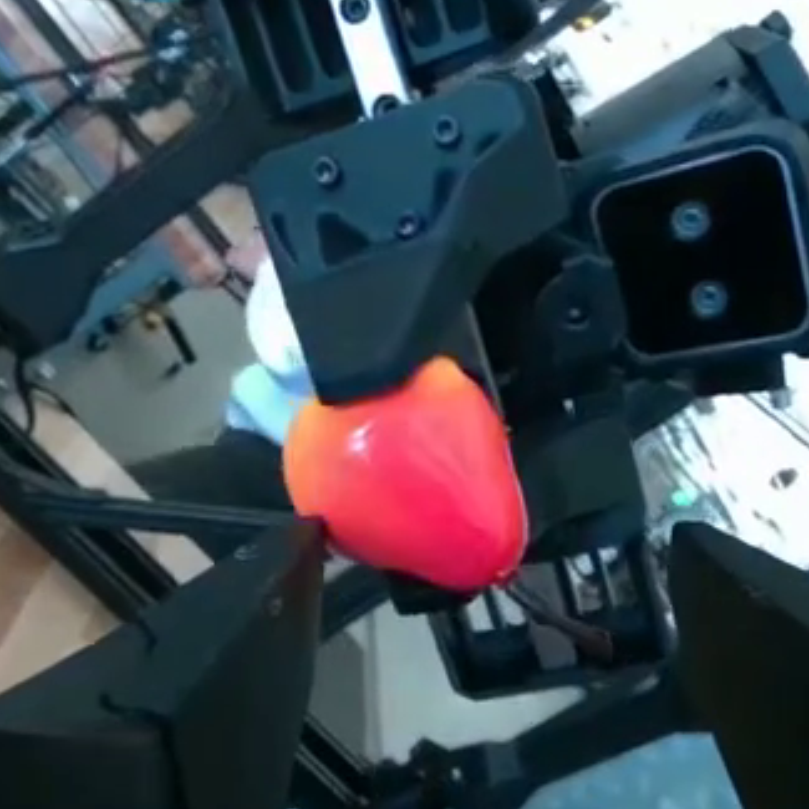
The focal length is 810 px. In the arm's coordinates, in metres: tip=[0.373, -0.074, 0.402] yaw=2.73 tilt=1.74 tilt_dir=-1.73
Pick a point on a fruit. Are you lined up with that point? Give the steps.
Fruit: pixel (409, 476)
Spot straight below the gripper: (492, 563)
Error right in the image ≈ -0.017 m
Error up in the image ≈ -0.004 m
Image right, in the arm's axes = (cos(yaw), sin(yaw)) = (cos(2.73), sin(2.73)) = (-0.916, 0.400)
Image up, in the arm's axes = (-sin(yaw), cos(yaw)) = (-0.400, -0.916)
Move = error right * image right + error up * image up = -0.017 * (-0.916, 0.400) + (-0.004) * (-0.400, -0.916) = (0.017, -0.003) m
Target = tip + move = (0.373, -0.074) + (0.017, -0.003) = (0.390, -0.077) m
Length of the move = sqrt(0.017^2 + (-0.003)^2) = 0.017 m
Lined up (within 0.02 m)? 0.017 < 0.02, so yes
